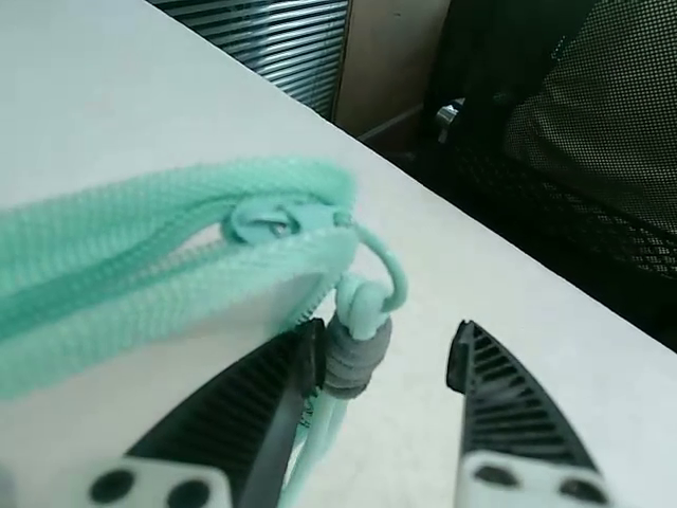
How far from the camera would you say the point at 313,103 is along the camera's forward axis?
3.779 feet

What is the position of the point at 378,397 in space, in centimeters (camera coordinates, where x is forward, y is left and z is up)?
(29.8, -1.7, -8.9)

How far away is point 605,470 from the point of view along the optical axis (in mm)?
305

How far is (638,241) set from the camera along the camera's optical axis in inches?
26.31

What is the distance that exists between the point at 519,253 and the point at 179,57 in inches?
15.54

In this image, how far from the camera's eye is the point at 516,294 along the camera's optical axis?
39.3cm

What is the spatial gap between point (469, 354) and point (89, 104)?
419mm

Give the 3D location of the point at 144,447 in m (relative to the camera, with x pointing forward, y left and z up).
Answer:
(0.084, 0.036, -0.034)

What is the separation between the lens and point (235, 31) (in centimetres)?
87.6

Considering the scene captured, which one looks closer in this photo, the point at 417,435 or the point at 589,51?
the point at 417,435

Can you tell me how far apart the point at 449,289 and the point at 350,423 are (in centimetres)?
14.3

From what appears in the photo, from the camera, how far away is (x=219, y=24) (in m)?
0.84

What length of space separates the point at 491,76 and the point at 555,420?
0.70 m

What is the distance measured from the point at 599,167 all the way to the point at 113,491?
859mm

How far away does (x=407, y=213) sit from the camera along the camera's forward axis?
42.8 cm

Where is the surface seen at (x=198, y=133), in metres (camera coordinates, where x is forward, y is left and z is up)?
(0.426, 0.135, 0.107)

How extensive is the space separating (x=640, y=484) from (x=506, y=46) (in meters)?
0.58

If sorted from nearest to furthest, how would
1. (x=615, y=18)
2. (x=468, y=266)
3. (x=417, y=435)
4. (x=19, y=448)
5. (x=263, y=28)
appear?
(x=19, y=448) → (x=417, y=435) → (x=468, y=266) → (x=615, y=18) → (x=263, y=28)

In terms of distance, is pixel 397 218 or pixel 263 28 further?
pixel 263 28

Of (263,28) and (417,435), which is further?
(263,28)

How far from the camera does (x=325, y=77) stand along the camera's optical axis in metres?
1.14

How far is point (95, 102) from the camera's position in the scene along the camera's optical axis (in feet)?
1.37

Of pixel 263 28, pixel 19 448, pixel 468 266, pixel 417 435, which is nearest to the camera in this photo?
pixel 19 448
